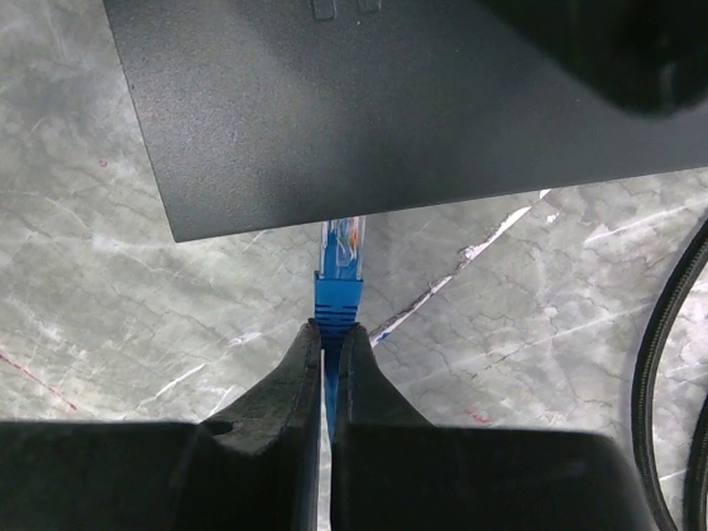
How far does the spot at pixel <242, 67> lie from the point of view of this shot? 10.9 centimeters.
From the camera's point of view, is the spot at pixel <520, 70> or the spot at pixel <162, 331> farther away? The spot at pixel <162, 331>.
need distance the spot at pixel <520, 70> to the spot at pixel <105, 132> 11.0 centimeters.
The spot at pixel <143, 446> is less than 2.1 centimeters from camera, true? Nope.
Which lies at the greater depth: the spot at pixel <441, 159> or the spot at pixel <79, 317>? The spot at pixel <79, 317>.
